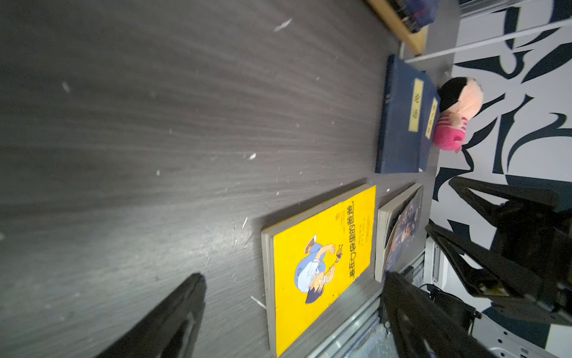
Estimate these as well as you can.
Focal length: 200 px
Question: Which side of centre would the navy book located at x=410, y=112 appear on in a copy of this photo wrongly mirrored left-to-right twice, right or left?
Answer: right

Question: Should the camera pan right to bring the navy book located at x=410, y=112 to the centre of the shot?
Answer: yes

